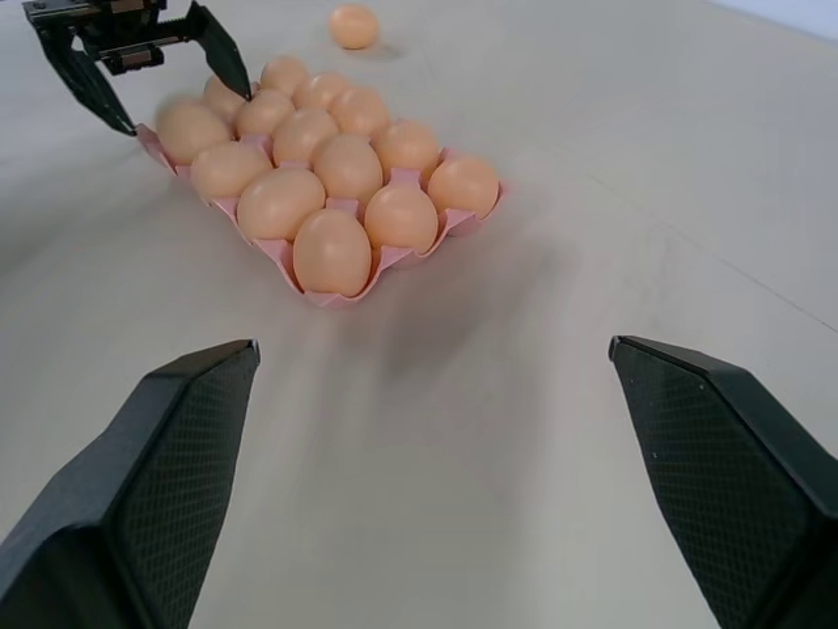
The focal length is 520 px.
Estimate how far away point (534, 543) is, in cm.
19.2
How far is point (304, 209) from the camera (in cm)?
27.5
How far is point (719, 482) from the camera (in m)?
0.069
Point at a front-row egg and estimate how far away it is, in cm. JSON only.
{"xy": [400, 216], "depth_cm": 26.9}
